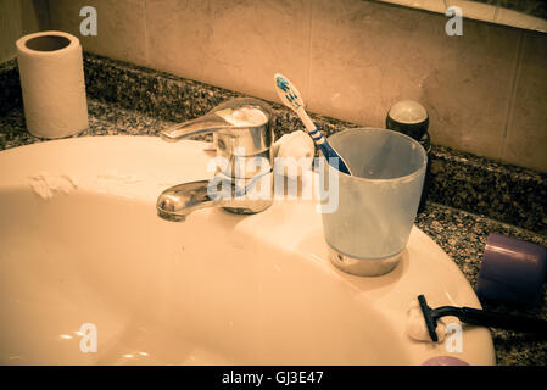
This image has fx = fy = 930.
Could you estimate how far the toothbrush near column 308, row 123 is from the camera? 69 cm
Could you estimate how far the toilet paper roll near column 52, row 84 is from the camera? 88 cm
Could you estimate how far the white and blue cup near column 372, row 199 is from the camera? 67 cm
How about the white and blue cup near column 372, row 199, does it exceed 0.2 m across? No
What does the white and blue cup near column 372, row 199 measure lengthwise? 11 cm
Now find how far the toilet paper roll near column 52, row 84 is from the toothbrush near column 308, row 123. 30 cm
